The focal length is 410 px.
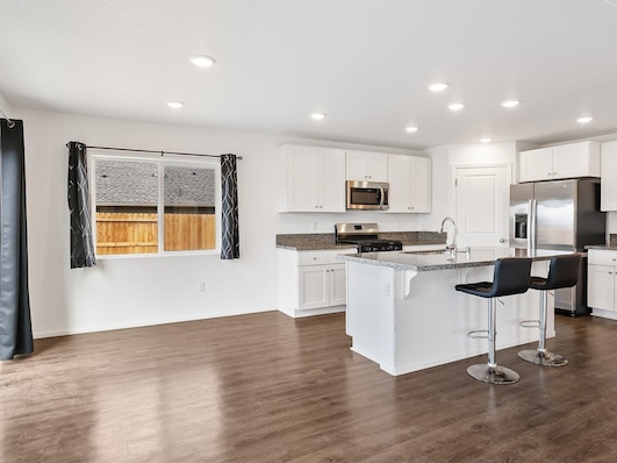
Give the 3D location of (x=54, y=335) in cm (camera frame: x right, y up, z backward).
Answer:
(-273, -112, -443)

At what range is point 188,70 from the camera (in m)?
3.17

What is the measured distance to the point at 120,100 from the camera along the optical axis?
12.9 ft

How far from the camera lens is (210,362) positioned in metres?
3.60

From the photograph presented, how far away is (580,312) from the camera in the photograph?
206 inches

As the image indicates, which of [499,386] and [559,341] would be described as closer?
[499,386]

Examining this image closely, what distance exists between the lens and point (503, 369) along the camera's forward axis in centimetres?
329

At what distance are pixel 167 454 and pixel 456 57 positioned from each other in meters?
3.09

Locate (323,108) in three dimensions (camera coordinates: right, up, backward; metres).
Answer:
(0.16, 1.27, -4.25)

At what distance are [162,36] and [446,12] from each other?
1708mm

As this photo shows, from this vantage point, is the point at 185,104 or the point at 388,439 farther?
the point at 185,104

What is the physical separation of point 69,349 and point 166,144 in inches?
96.6

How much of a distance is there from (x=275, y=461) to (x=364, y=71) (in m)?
2.72

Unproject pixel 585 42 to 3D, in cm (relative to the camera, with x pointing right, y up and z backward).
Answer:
(178, 122, -265)

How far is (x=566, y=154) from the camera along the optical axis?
17.7 feet

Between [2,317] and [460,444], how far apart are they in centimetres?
381

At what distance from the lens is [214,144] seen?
5197 mm

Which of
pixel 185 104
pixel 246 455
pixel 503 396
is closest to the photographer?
pixel 246 455

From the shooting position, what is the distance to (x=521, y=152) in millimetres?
5866

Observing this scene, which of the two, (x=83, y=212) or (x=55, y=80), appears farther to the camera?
(x=83, y=212)

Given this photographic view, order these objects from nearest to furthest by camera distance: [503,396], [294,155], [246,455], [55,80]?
[246,455], [503,396], [55,80], [294,155]

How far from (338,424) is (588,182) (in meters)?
4.71

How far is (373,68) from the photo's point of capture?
3126 mm
